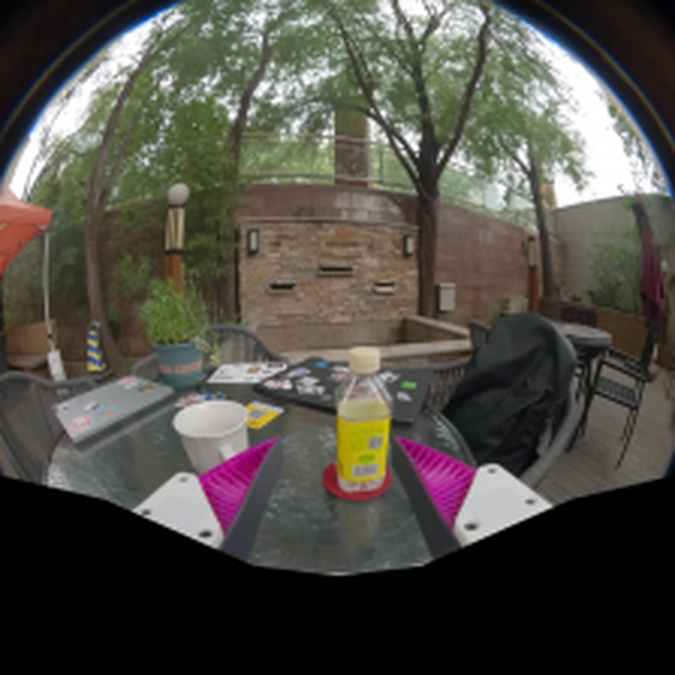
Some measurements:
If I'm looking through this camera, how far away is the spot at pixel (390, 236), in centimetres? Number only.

361.2

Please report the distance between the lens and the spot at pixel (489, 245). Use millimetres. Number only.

3758

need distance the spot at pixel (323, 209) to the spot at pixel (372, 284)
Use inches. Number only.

50.4

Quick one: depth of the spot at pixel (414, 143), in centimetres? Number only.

298.6

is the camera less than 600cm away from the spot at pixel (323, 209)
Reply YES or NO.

YES.

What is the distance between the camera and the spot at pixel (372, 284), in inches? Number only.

147.4

